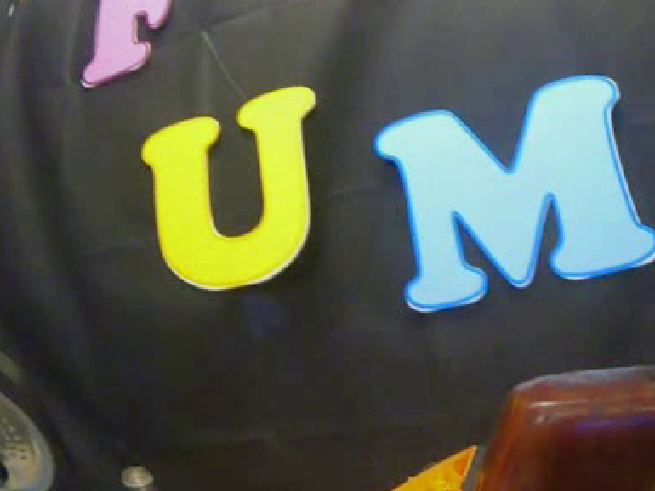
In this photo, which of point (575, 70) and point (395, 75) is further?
point (395, 75)

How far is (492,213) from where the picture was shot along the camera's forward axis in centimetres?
69.0

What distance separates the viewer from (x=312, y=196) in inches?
31.19

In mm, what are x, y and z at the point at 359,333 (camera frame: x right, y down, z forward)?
(42, 140, 755)

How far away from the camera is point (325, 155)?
31.00 inches

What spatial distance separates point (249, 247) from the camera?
0.808 metres

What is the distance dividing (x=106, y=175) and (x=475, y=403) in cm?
75.5

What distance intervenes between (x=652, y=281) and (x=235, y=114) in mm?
685

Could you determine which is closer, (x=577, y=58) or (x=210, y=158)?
(x=577, y=58)

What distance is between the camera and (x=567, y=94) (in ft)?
2.169

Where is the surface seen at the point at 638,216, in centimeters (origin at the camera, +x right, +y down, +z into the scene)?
(40.3, -4.2, 61.9)

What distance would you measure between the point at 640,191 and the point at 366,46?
475mm

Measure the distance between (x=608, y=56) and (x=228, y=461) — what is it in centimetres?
92.8

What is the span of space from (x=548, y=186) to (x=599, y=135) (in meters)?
0.109

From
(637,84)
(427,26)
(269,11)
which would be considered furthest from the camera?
(269,11)

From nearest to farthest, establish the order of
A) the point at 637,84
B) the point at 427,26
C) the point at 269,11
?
the point at 637,84 < the point at 427,26 < the point at 269,11

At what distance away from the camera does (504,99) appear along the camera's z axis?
2.288 feet

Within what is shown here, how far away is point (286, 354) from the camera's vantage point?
2.606 ft

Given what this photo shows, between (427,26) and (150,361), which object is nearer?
(427,26)

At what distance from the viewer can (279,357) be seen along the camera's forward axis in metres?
0.798

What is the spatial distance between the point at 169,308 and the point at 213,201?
209 mm

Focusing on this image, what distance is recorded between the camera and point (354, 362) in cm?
75.7

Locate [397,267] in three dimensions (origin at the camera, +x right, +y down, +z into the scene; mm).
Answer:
(95, 34, 739)
